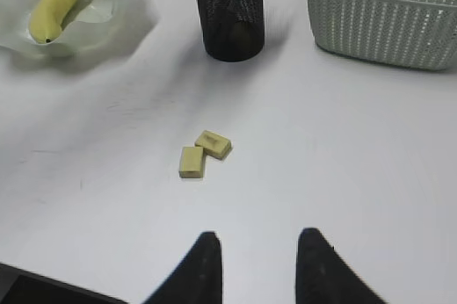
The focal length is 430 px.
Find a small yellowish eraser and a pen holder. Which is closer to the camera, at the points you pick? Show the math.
Small yellowish eraser: pixel (216, 147), depth ≈ 41.0 cm
Pen holder: pixel (230, 4), depth ≈ 45.6 cm
Comparison: 41.0 < 45.6
Answer: small yellowish eraser
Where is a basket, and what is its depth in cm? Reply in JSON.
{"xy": [408, 24], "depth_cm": 43.2}
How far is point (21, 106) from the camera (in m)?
0.473
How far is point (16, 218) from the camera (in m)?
0.383
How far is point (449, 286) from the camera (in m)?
0.327
